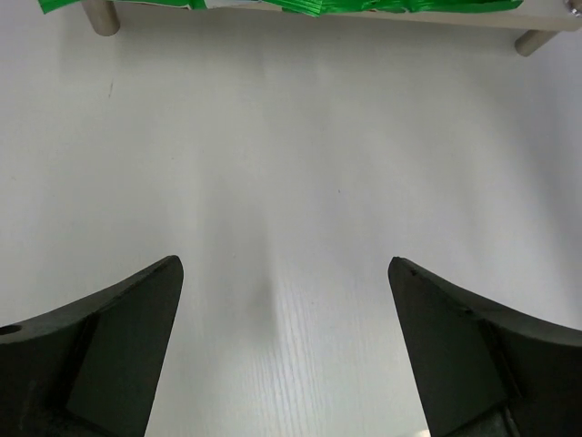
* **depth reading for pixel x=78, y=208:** 28 centimetres.
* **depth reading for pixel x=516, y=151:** 39 centimetres.
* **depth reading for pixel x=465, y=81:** 40 centimetres.
